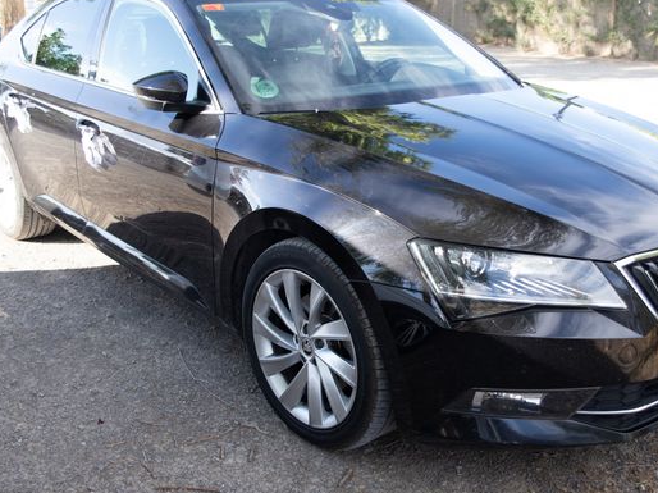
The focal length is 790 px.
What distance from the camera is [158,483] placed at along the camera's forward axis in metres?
2.71

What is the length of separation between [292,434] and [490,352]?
102 centimetres

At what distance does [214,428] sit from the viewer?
9.96ft

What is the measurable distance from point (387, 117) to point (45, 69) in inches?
90.9

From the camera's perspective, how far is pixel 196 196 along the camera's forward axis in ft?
10.3

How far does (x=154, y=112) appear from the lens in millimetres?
3402

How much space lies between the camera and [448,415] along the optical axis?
240 centimetres

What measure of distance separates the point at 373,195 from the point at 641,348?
93cm

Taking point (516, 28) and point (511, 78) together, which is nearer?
point (511, 78)

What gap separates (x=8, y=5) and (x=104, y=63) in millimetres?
15104

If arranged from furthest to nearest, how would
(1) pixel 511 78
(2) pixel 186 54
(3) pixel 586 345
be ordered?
(1) pixel 511 78 → (2) pixel 186 54 → (3) pixel 586 345

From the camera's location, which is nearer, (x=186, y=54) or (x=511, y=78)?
(x=186, y=54)

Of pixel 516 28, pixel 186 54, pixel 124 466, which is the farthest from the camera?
pixel 516 28

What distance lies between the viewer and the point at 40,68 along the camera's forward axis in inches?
177

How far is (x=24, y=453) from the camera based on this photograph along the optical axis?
9.46 ft

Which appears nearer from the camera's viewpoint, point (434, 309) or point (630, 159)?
point (434, 309)

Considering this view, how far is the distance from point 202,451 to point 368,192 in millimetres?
1147

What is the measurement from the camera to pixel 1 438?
9.80 ft

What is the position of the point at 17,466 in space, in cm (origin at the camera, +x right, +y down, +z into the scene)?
(-110, 78, 281)

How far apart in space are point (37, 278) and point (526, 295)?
3.27 m

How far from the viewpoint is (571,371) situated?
7.40 feet

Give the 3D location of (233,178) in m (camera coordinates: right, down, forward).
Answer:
(-0.36, -0.25, 2.95)

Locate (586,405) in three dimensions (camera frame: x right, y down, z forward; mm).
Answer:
(766, 471, 2327)
